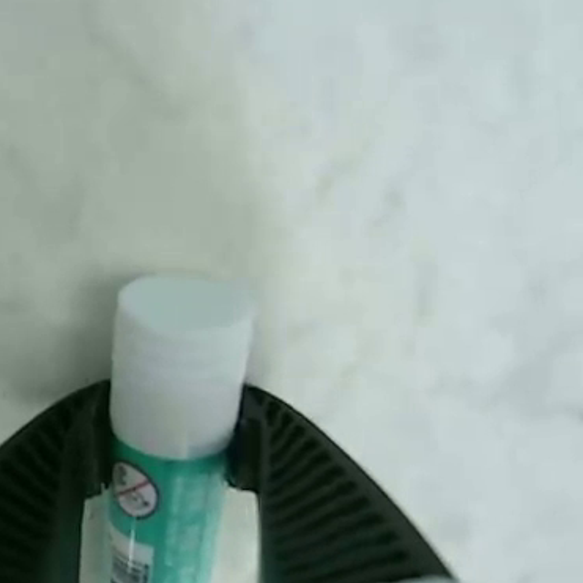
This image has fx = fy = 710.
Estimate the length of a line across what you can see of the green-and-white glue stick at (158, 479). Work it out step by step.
Actual size ~ 2.0 cm
Opposite edges: (113, 475), (224, 487)
Size in pixels = sqrt((224 - 113)**2 + (487 - 475)**2) = 112 px
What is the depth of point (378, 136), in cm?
12.7
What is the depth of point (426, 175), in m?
0.13
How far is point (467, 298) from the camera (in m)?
0.14
